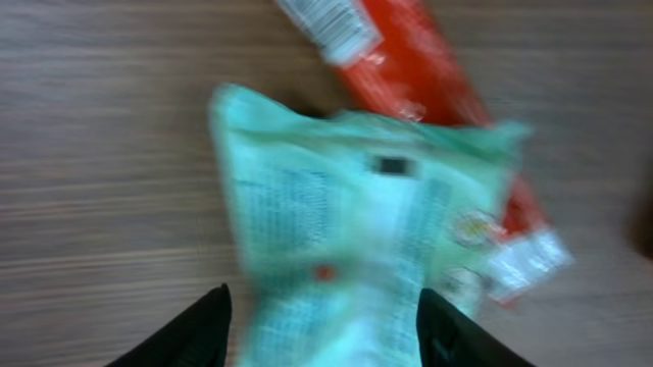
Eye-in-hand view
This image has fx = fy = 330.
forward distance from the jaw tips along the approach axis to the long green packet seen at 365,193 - 19 mm
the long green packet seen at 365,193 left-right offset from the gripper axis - right by 13 mm
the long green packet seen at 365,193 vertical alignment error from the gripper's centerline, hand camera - up by 26 mm
